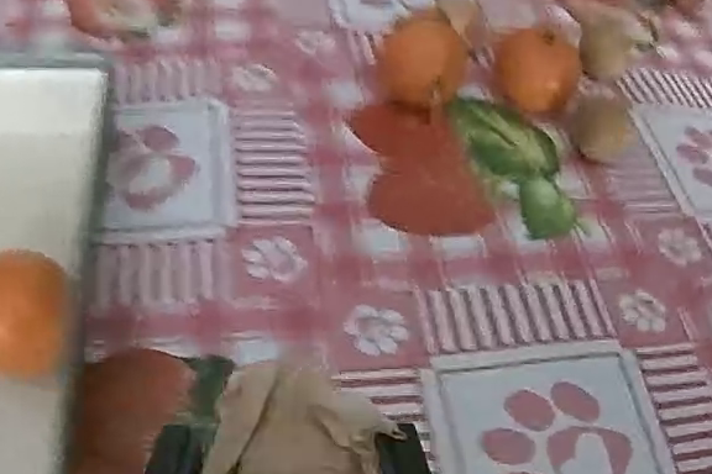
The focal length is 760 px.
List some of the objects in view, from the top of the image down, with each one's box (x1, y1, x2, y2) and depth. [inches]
1. orange fruit: [377, 11, 468, 111], 11.0 in
2. orange fruit: [494, 25, 582, 116], 11.4 in

